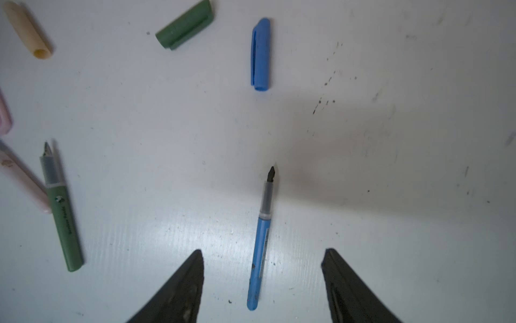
If the goal is to move the gripper toward the green cap at (181, 29), is the correct sideways direction left or right? Return JSON. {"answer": "left"}
I need the green cap at (181, 29) at the green pen at (56, 189). Do I move it left or right in the picture? Return JSON. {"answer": "left"}
How should the blue pen at (264, 220) be displaced, using the camera's left/right, up/down and forward/back directions, so that it sits where the green cap at (181, 29) is? Measure in cm. Use signs: + is left and down and forward. Return JSON. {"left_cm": 7.6, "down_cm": -16.3, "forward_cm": 0.1}
Toward the green pen at (56, 189), does the green cap at (181, 29) need to move up or down in the image? Return JSON. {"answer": "down"}
